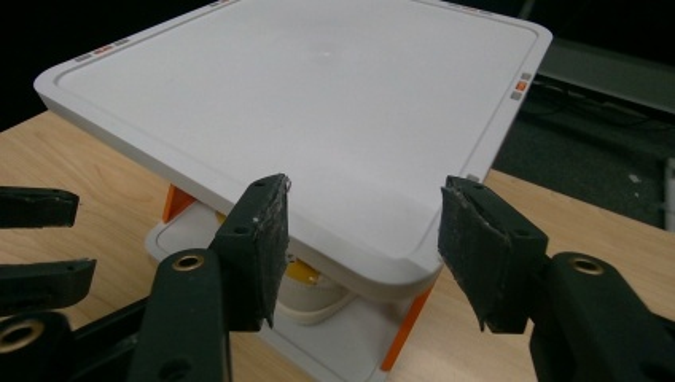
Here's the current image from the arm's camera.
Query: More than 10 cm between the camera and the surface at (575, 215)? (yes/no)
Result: yes
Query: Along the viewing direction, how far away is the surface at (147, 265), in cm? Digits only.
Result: 30.8
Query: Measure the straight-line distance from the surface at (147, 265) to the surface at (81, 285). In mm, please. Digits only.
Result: 153
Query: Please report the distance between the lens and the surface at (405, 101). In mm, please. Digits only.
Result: 192
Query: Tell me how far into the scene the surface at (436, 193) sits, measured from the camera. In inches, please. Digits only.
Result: 5.6
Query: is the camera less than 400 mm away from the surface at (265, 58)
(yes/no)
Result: yes
